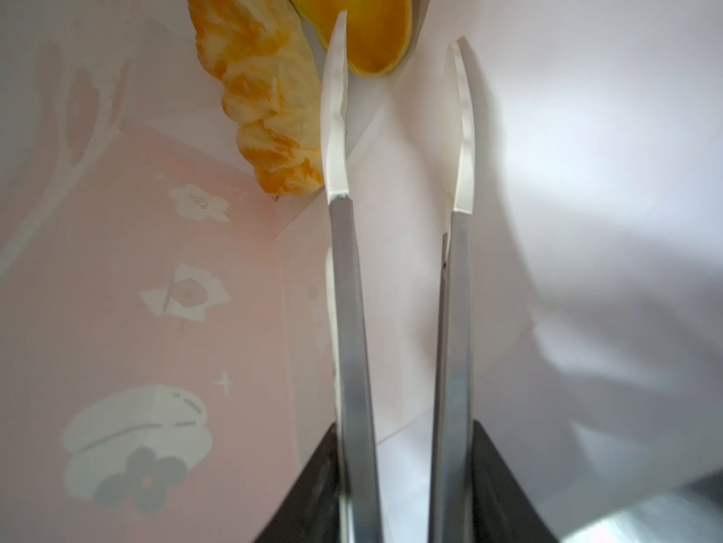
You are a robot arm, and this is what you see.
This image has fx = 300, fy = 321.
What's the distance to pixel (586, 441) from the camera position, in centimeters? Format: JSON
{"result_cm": 10.8}

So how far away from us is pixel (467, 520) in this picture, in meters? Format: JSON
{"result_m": 0.073}

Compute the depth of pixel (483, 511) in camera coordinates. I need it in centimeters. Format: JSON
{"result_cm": 7.2}

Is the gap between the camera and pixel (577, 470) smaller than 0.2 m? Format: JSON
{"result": true}

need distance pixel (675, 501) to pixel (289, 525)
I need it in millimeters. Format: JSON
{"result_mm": 123}

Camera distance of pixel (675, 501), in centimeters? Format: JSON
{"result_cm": 8.9}

